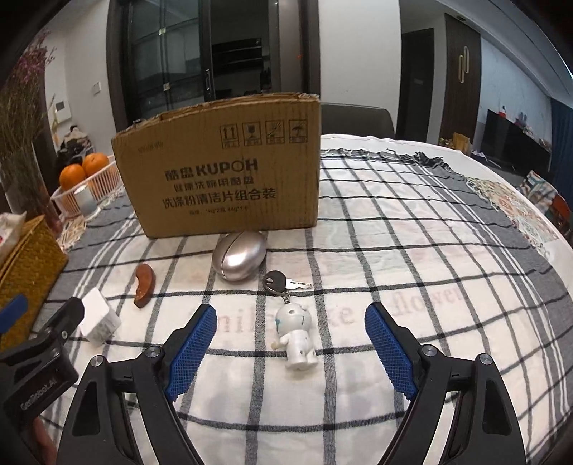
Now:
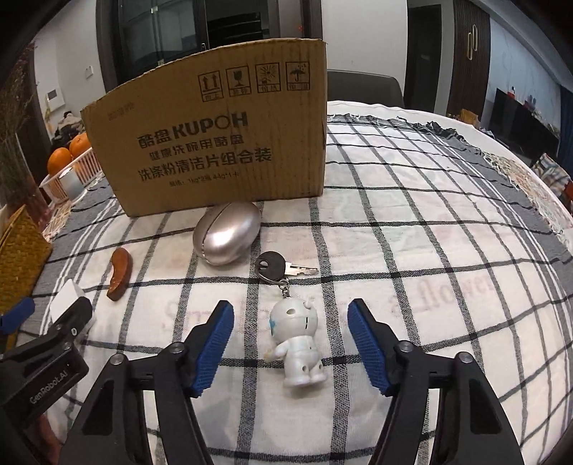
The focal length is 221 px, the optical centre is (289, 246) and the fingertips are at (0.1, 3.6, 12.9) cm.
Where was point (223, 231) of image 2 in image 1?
[238, 254]
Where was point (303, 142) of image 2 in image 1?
[301, 185]
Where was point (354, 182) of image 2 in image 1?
[343, 215]
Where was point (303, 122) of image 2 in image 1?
[301, 169]
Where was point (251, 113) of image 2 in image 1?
[261, 160]
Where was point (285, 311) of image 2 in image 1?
[287, 311]
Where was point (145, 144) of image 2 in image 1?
[171, 177]
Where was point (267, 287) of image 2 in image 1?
[272, 297]
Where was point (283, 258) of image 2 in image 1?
[284, 276]
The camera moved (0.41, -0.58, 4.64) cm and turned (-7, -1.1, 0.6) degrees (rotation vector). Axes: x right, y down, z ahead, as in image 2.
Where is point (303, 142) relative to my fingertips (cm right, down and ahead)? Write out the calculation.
Match in image 1: (301, 185)
Lens distortion: too large to triangulate
Depth by eye ≈ 16.8 cm
Right of the camera ≈ 1.2 cm
Down from the camera ≈ -8.5 cm
From the fingertips = (right, down, depth) - fingertips = (1.2, -8.5, 16.8) - (0.1, 3.6, 12.9) = (1.1, -12.1, 3.9) cm
If I closed now, would that point be between the fingertips? no
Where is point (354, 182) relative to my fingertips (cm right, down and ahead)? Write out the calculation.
Match in image 1: (343, 215)
Lens distortion: small
With the camera's turn undone = (343, 215) rotated by (7, 1.1, -0.6) degrees = (348, 186)
Parallax in x = 348 - 354 = -6 px, too small to triangulate
Depth by eye ≈ 23.2 cm
Right of the camera ≈ 7.2 cm
Down from the camera ≈ -7.1 cm
From the fingertips = (right, down, depth) - fingertips = (7.2, -7.1, 23.2) - (0.1, 3.6, 12.9) = (7.1, -10.7, 10.3) cm
If I closed now, would that point be between the fingertips? no
